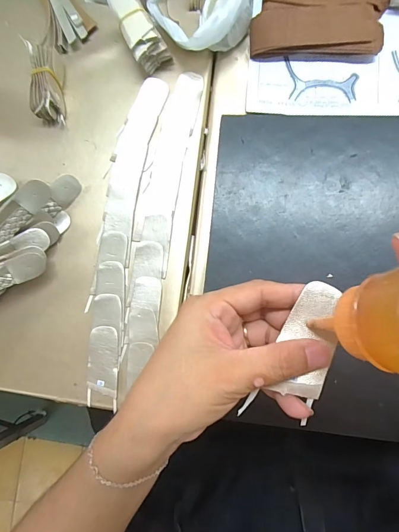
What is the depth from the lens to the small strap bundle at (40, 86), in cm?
37.7
